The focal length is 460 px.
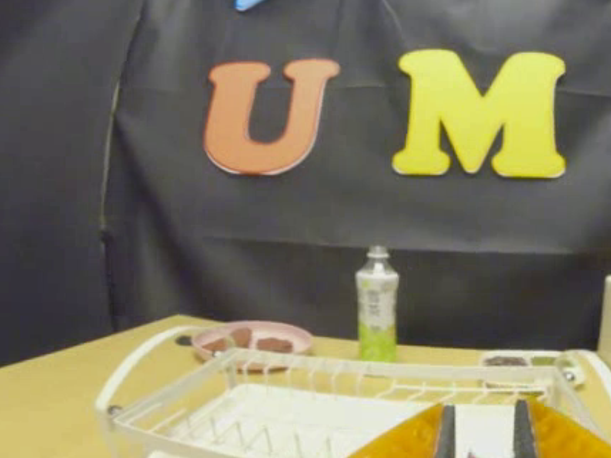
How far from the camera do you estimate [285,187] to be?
95.5 cm

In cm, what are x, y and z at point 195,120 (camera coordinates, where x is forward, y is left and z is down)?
(103.2, 27.5, -27.8)

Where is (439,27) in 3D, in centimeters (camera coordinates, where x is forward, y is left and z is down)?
(87.0, -25.1, -49.9)

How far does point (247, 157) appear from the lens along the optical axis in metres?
0.99

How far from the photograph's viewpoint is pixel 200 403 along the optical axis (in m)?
0.50

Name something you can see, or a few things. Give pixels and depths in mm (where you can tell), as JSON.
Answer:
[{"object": "pink dish", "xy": [258, 334], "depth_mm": 815}, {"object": "white dish rack", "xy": [191, 398]}, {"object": "green bottle", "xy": [376, 306], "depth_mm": 637}]

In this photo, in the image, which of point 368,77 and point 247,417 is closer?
point 247,417

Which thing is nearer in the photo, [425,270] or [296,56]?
[425,270]

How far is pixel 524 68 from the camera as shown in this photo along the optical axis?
2.650ft

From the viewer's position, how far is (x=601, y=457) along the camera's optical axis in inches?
3.16

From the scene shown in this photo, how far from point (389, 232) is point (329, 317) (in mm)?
231

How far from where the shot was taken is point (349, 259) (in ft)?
2.96

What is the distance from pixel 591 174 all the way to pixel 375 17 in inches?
24.17

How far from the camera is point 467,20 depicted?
0.85m

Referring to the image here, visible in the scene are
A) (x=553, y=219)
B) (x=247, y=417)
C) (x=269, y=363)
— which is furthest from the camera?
(x=553, y=219)

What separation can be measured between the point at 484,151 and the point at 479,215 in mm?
146

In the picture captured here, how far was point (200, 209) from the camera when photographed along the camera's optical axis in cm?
101.1

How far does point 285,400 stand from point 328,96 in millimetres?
698
